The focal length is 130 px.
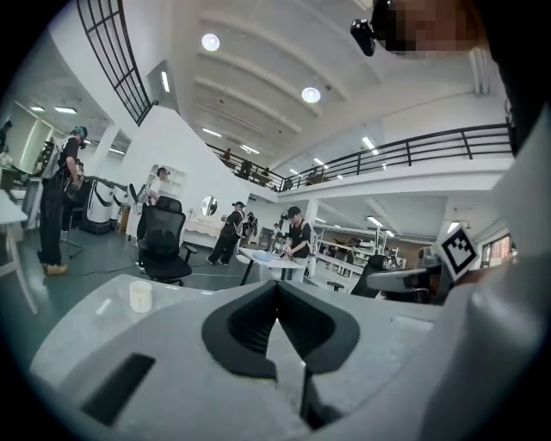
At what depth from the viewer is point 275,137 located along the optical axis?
20.899 feet

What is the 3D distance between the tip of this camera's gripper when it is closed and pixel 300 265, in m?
1.690

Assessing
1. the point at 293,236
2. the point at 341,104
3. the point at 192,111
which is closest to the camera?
the point at 293,236

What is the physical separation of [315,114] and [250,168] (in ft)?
12.316

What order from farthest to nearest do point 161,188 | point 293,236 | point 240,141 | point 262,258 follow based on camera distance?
point 240,141 > point 161,188 > point 293,236 > point 262,258

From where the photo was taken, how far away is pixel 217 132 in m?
6.463

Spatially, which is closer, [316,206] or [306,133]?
[316,206]

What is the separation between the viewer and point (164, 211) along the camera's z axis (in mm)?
1303

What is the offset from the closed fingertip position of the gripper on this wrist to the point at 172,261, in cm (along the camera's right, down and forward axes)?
(-122.0, 47.7, 114.7)

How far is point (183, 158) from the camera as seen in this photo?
2948 millimetres

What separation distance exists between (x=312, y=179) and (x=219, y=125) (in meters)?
5.931

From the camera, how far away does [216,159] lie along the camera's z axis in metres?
3.474

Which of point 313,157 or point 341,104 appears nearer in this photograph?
point 341,104

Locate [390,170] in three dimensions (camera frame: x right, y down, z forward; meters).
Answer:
(2.265, -0.916, 1.984)

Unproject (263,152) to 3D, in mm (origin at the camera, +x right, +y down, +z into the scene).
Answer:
(-787, -4142, 7810)

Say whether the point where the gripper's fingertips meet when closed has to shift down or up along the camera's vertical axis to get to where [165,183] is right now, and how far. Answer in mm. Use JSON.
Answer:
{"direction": "up", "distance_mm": 924}

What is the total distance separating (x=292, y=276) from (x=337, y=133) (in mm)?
4911

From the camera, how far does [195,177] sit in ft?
10.436

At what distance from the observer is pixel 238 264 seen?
302.8 cm

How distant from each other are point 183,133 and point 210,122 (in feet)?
13.762

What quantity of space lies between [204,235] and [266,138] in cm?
603.2

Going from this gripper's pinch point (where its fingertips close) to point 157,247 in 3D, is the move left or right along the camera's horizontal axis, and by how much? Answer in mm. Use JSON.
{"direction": "left", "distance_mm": 1408}

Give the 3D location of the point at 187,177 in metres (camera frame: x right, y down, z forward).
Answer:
(-2.375, -1.046, 3.046)

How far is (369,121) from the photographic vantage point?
2.970 m

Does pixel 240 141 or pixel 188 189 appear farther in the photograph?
pixel 240 141

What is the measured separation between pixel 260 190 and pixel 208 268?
412.2 centimetres

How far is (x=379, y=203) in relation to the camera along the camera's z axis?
332.4 centimetres
